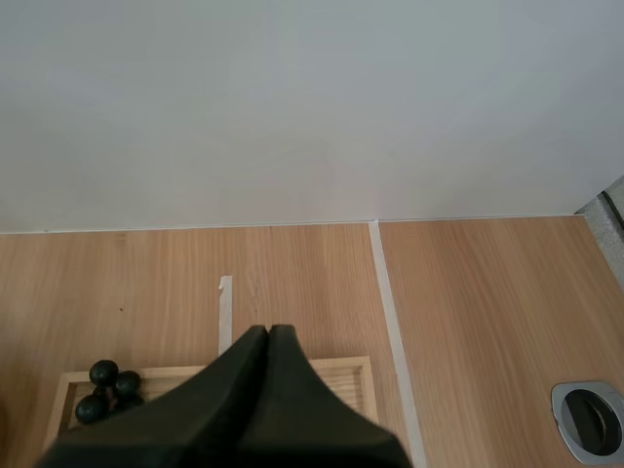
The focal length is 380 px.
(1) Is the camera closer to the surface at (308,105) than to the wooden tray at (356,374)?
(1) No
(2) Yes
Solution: 2
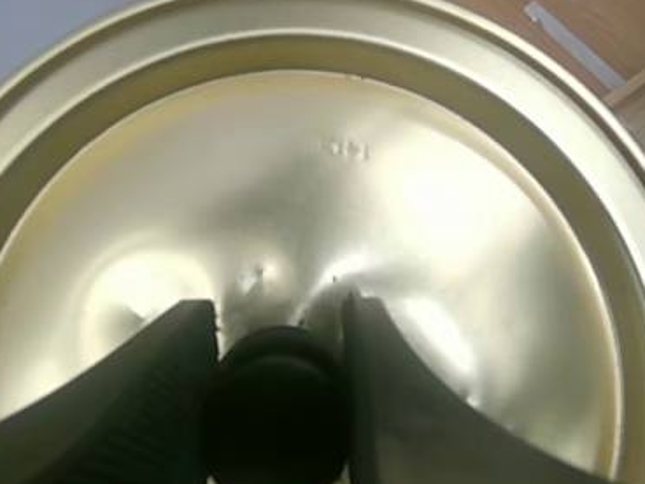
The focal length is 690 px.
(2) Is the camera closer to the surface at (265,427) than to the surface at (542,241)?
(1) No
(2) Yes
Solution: 2
